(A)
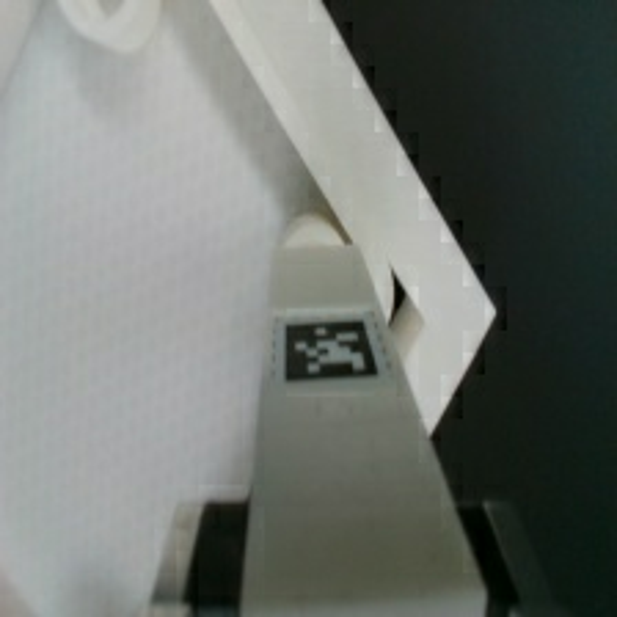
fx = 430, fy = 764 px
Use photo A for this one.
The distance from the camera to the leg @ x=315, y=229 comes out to 0.17m.
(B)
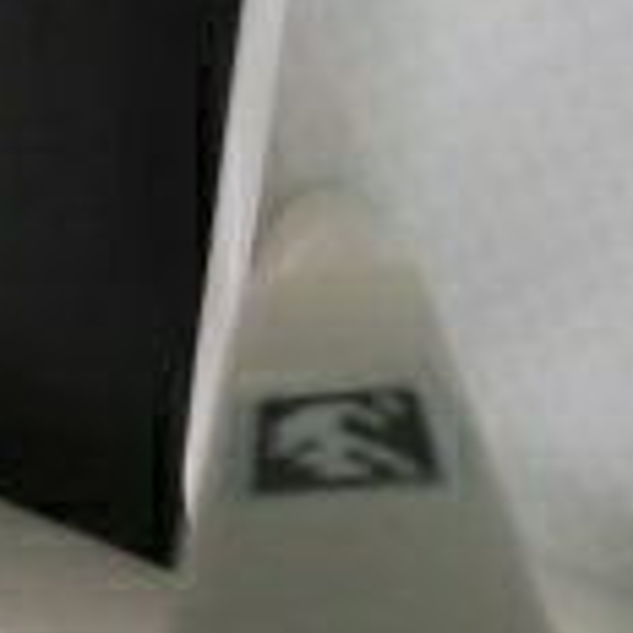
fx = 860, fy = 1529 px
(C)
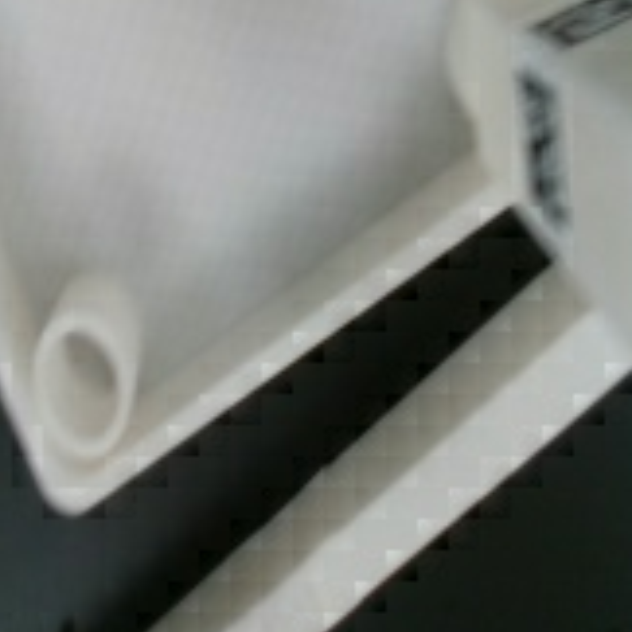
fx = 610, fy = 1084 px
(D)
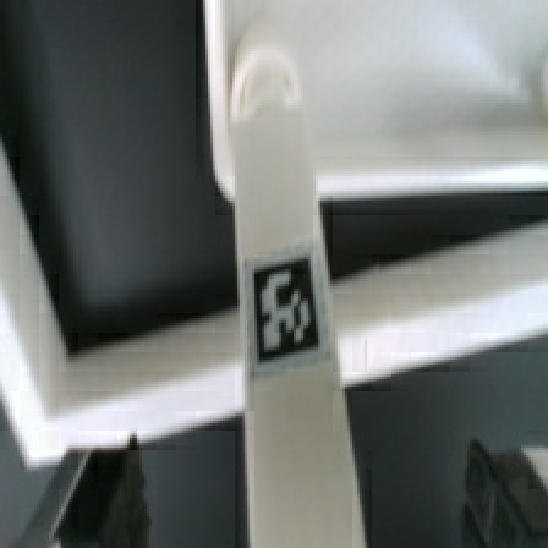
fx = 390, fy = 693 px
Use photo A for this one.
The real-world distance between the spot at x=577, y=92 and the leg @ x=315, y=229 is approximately 0.12m.
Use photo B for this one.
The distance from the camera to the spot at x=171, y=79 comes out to 0.17m.
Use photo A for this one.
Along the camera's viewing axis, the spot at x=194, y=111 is 0.18m out.
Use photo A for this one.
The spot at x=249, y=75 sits 0.18m from the camera.
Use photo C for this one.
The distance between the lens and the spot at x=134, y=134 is 0.23m.
